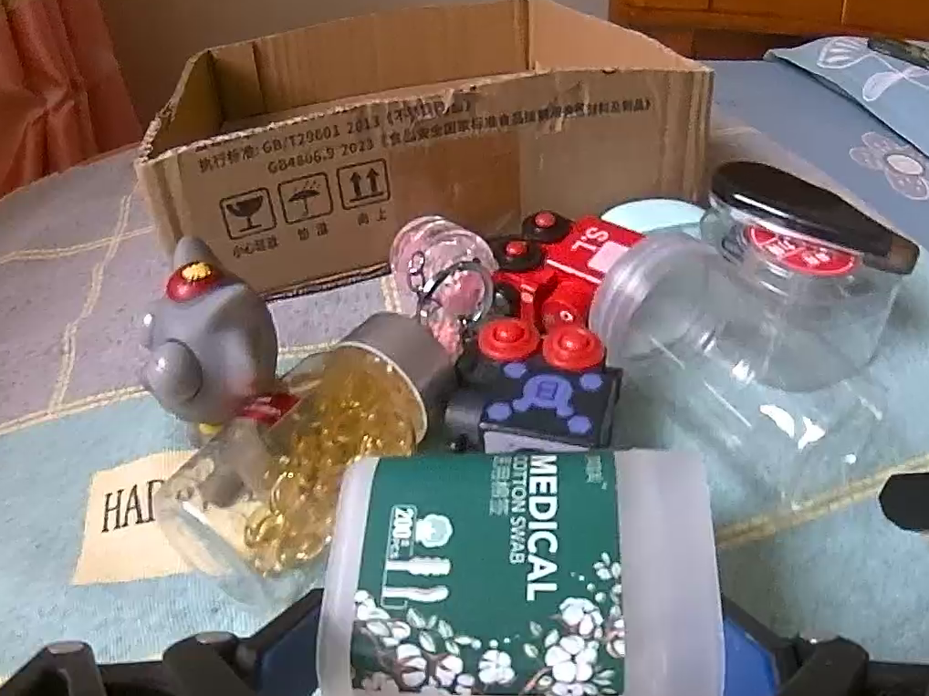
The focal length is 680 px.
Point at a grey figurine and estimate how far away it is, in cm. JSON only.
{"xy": [207, 348], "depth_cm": 17.0}
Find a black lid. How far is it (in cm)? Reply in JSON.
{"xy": [799, 205], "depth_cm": 23.0}
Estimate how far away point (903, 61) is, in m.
0.68
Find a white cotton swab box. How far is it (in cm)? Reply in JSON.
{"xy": [517, 595], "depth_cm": 12.8}
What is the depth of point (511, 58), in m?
0.46
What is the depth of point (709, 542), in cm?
13.3
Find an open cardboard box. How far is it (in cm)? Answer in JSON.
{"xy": [426, 139], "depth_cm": 25.2}
